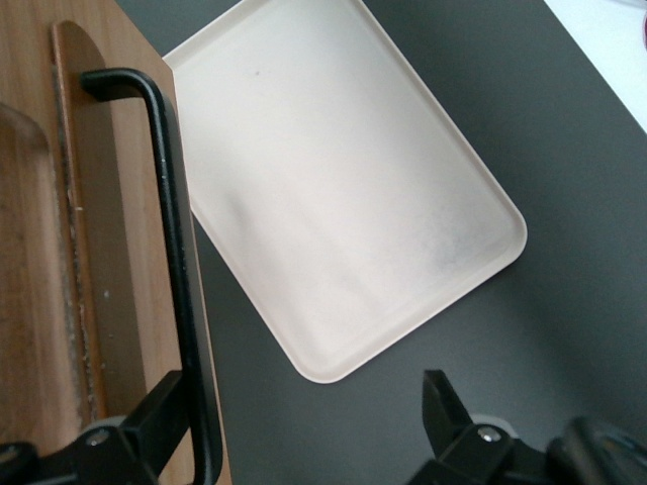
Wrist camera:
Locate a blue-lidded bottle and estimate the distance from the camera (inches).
No blue-lidded bottle in view, so I can't say.
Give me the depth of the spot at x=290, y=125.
15.8 inches, roughly.
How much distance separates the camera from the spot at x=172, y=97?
It's roughly 9.4 inches from the lens.
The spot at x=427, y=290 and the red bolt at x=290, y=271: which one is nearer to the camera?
I can't see the red bolt here.
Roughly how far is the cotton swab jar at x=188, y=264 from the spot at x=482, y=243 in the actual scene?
I can't see the cotton swab jar here.
